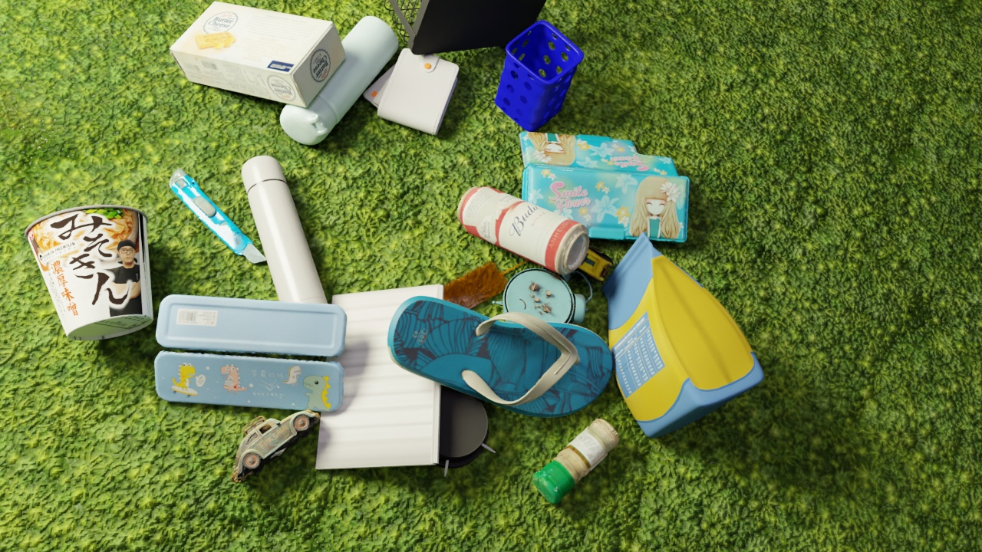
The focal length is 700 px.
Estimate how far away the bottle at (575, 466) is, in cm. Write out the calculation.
Edge pixels: (541, 493), (611, 426)
Physical size ≈ 11.4 cm
Size in pixels = √((611 − 541)² + (493 − 426)²) = 97 px
Depth = focal length × physical size / size in pixels = 700 × 11.4 / 97 = 82.3 cm
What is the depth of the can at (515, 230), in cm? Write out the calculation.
Edge pixels: (459, 202), (586, 255)
Physical size ≈ 17.3 cm
Size in pixels = √((586 − 459)² + (255 − 202)²) = 138 px
Depth = focal length × physical size / size in pixels = 700 × 17.3 / 138 = 87.8 cm
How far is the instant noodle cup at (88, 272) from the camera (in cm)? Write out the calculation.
Edge pixels: (88, 206), (88, 340)
Physical size ≈ 15.0 cm
Size in pixels = 340 − 206 = 134 px
Depth = focal length × physical size / size in pixels = 700 × 15.0 / 134 = 78.4 cm
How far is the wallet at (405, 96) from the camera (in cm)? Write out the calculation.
Edge pixels: (365, 90), (443, 119)
Physical size ≈ 11.7 cm
Size in pixels = √((443 − 365)² + (119 − 90)²) = 83 px
Depth = focal length × physical size / size in pixels = 700 × 11.7 / 83 = 98.7 cm
